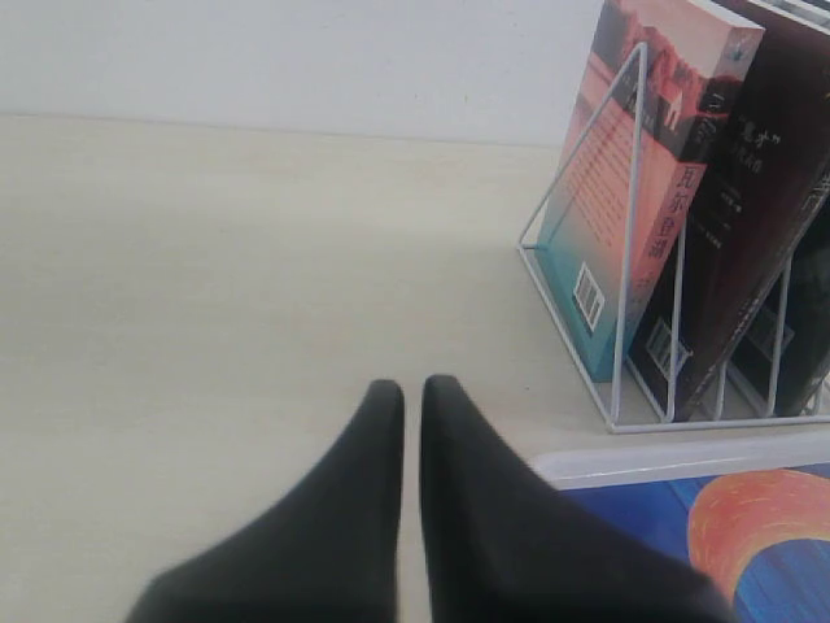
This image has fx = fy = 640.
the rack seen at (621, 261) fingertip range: 28.5 cm
